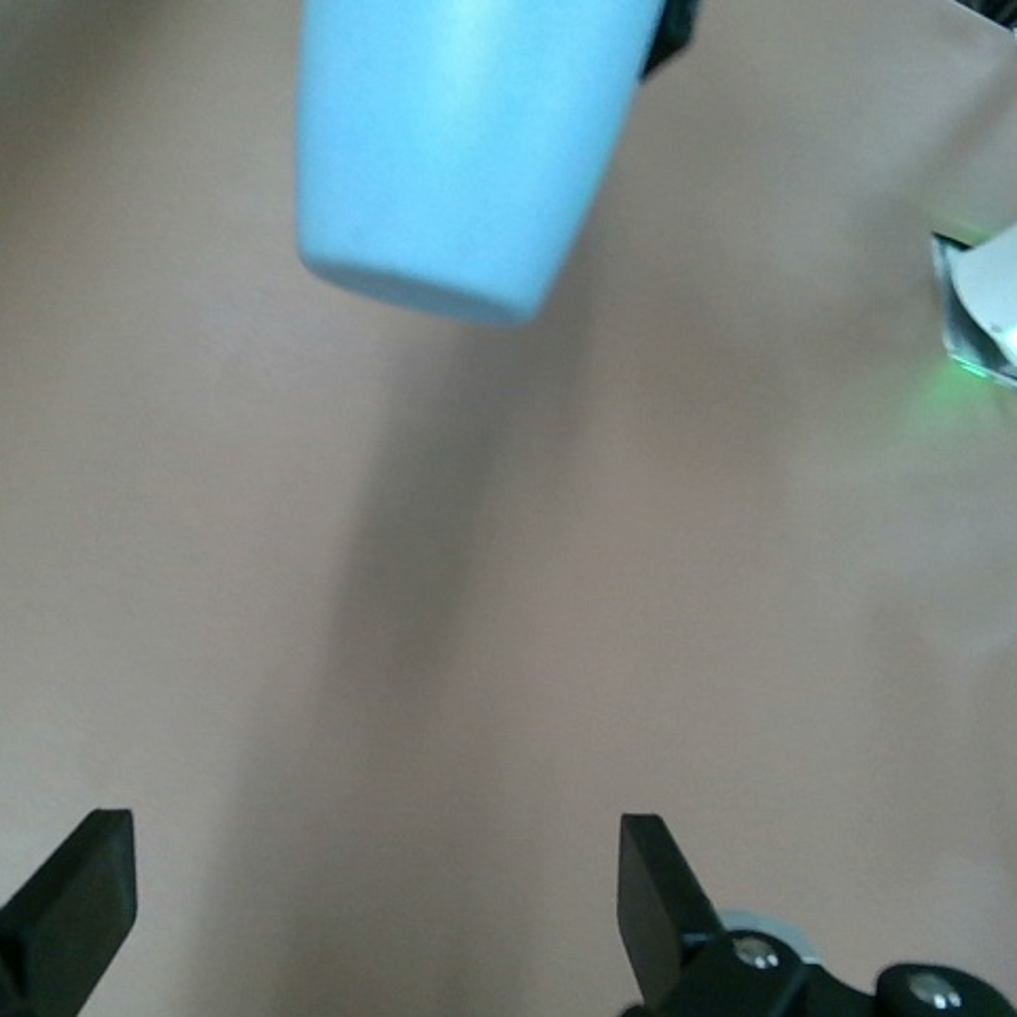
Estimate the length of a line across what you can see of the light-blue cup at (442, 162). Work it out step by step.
True span ≈ 7.7 cm
Edge pixels: (297, 162), (607, 162)
Apparent span = 607 - 297 = 310 px
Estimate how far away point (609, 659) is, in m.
0.550
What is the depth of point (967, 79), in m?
1.134
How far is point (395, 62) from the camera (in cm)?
18.3
